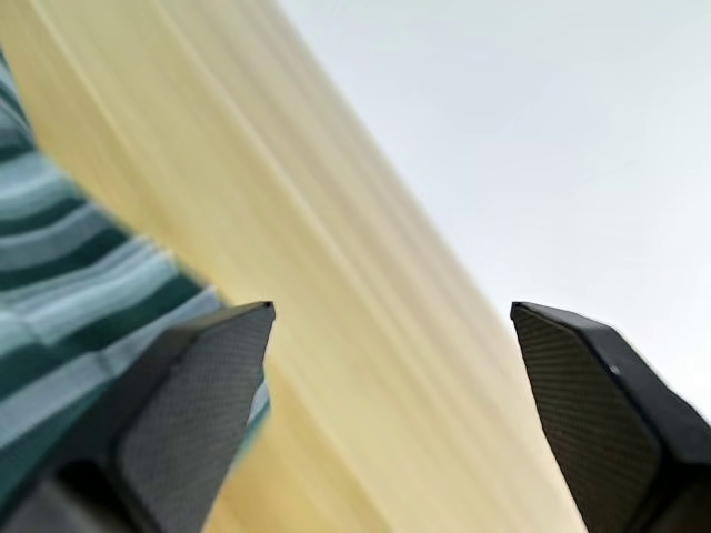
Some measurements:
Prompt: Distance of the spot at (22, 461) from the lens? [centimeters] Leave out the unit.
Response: 12

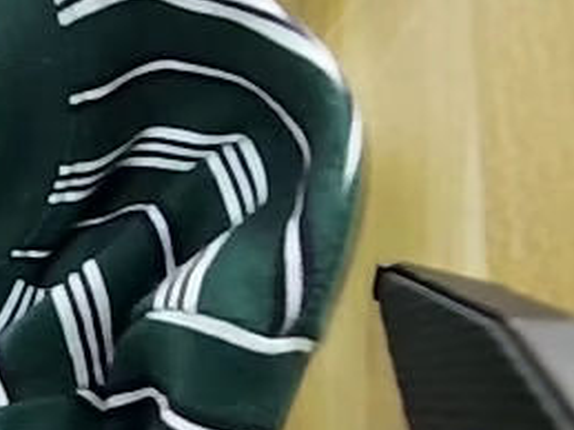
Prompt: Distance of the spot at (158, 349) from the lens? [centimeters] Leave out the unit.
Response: 13

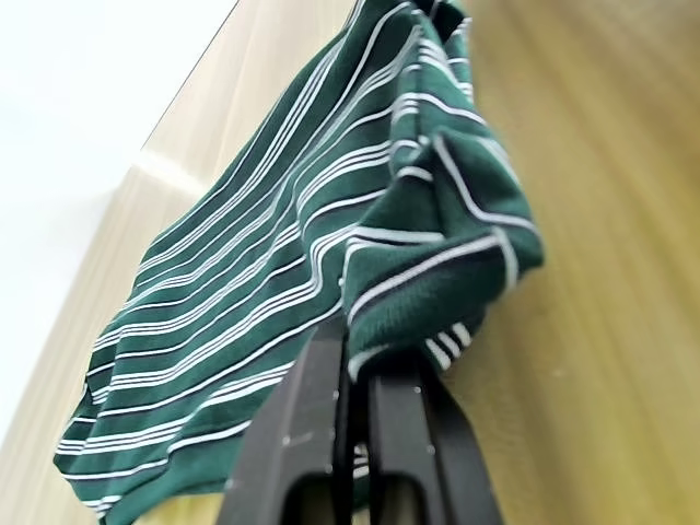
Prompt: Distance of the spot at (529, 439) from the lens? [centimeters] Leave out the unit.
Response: 9

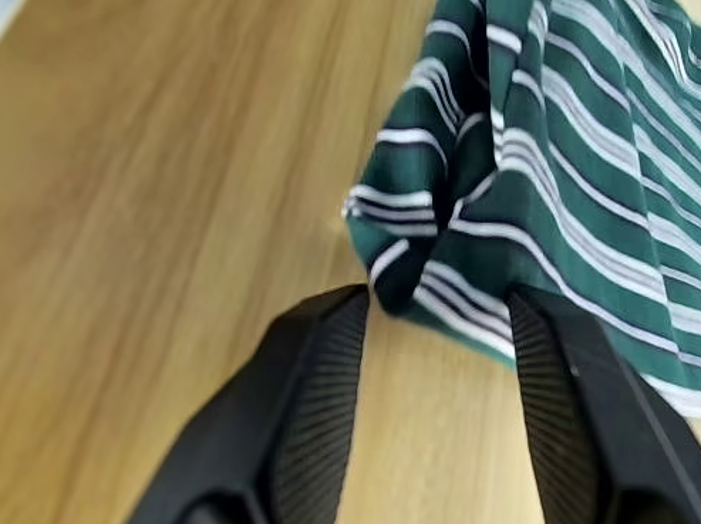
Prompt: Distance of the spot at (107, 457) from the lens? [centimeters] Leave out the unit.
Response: 10

